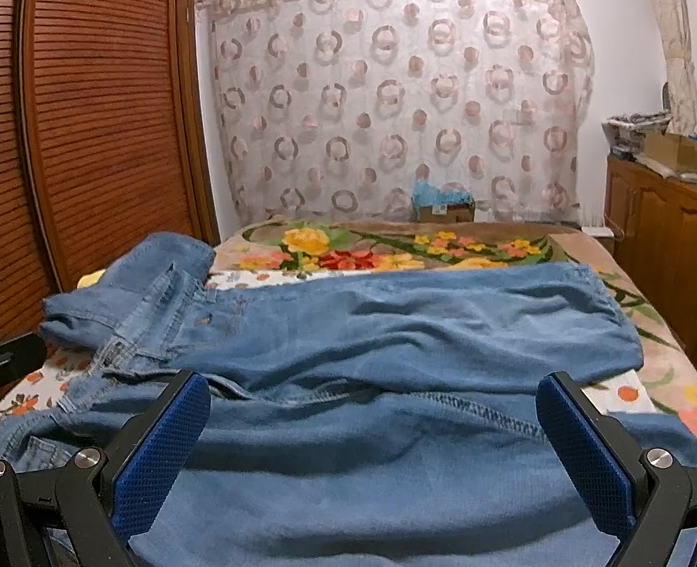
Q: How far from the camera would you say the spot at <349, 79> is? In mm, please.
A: 2004 mm
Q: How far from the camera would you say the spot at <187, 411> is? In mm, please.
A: 96 mm
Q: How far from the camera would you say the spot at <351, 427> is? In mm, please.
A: 181 mm
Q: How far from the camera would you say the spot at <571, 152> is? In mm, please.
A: 1815 mm
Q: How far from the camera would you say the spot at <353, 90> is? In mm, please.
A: 2023 mm
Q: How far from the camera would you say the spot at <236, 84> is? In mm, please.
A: 2146 mm
